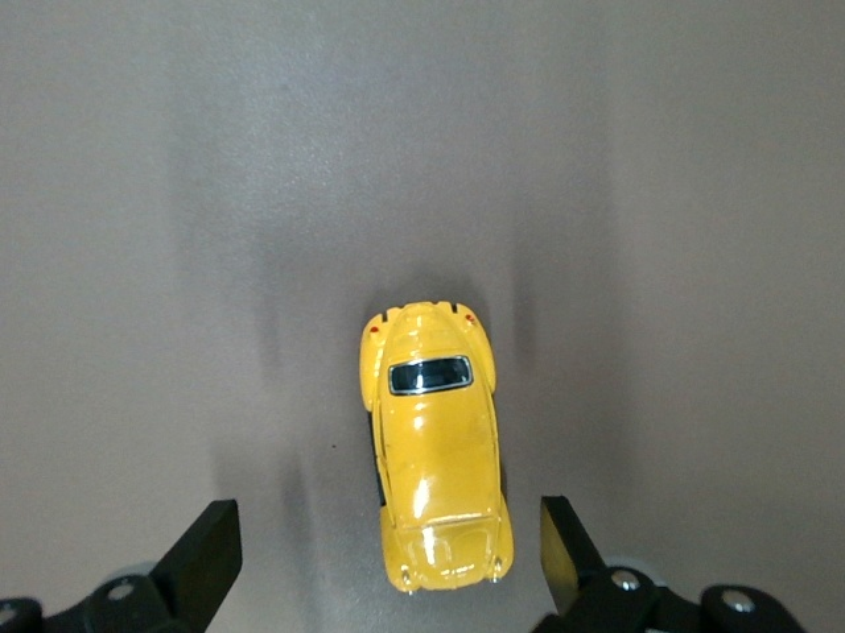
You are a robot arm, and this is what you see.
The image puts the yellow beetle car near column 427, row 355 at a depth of 174 mm.
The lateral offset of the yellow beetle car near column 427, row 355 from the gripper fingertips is 11 mm right.
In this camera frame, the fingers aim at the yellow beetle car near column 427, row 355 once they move up.
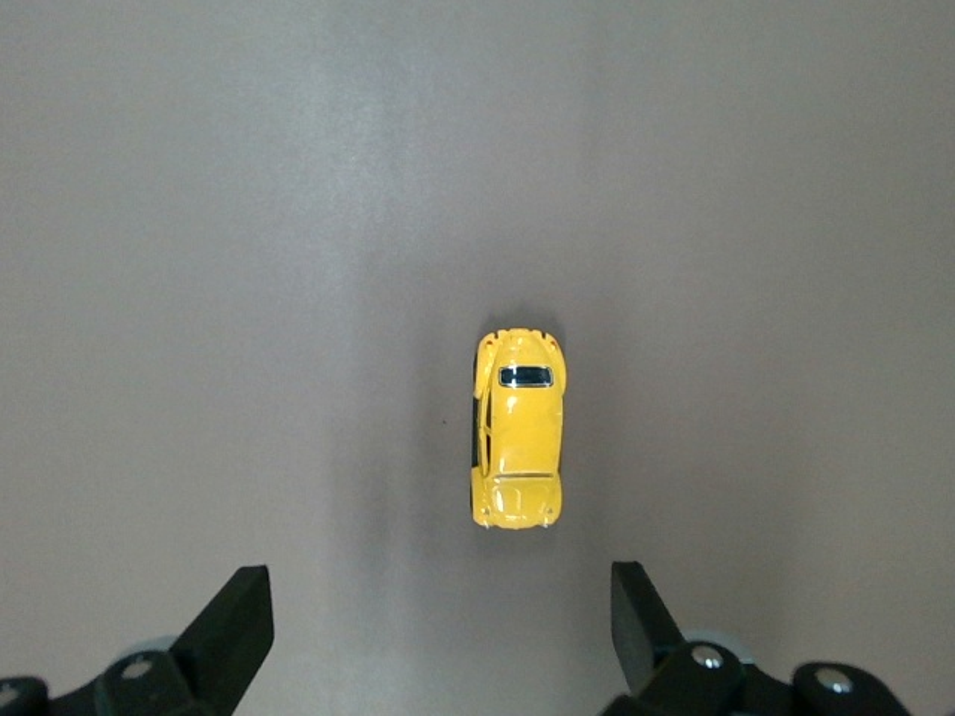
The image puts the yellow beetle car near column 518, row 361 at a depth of 293 mm.
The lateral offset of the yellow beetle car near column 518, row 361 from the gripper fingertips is 31 mm right.
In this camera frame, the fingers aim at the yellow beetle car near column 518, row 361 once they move up.
